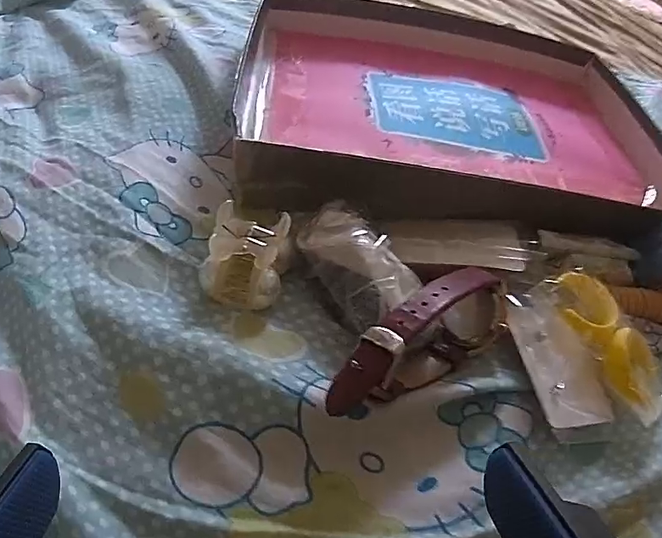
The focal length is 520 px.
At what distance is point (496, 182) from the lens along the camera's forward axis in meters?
0.246

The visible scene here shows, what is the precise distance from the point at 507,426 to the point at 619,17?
73.2 centimetres

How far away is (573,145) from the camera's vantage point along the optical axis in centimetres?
35.3

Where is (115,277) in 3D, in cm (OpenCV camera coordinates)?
(-9.3, 0.3, 21.4)

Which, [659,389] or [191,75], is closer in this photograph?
[659,389]

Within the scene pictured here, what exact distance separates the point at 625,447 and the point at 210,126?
283 mm

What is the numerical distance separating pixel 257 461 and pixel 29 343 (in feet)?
0.345

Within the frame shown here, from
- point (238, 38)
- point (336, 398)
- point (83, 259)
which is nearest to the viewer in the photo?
point (336, 398)

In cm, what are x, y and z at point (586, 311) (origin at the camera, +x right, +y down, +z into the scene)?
(12.1, 1.8, 22.5)

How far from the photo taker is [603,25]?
593 millimetres

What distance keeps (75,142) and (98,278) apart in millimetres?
116

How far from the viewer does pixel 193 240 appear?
0.242 m

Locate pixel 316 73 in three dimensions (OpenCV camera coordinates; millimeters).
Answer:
(-7, -141, 359)

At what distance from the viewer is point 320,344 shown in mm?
209

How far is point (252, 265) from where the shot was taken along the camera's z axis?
212 mm

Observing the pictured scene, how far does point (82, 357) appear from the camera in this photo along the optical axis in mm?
185

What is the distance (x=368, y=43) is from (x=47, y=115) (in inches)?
10.13

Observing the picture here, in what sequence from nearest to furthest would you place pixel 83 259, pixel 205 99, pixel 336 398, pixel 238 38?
pixel 336 398 < pixel 83 259 < pixel 205 99 < pixel 238 38

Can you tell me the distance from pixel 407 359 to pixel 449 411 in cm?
2.7

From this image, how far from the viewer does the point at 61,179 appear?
9.96 inches

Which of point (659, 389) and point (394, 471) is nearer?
point (394, 471)

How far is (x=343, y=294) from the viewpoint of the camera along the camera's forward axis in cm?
21.4

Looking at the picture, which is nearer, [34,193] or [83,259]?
[83,259]
